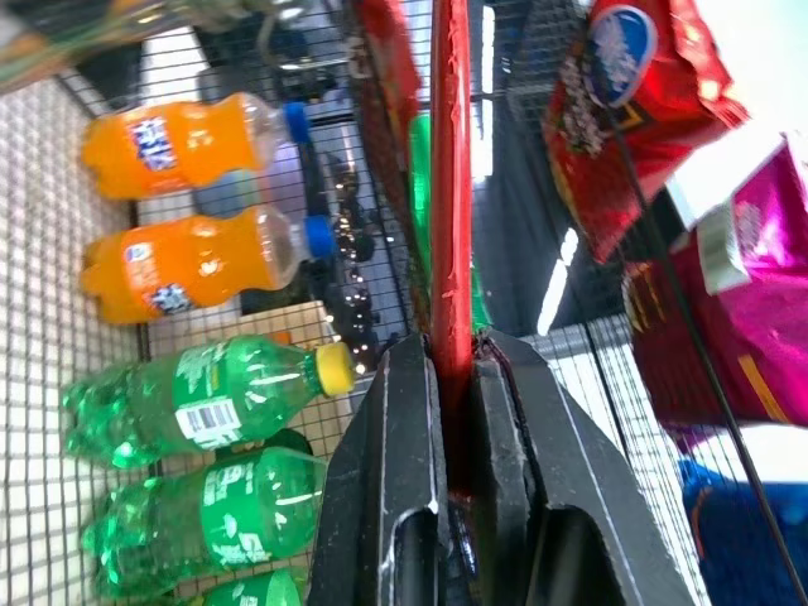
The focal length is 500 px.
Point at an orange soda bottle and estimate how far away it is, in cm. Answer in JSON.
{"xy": [144, 152], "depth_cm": 33.9}
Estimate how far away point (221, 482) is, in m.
0.267
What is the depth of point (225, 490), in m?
0.264
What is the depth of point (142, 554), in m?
0.261
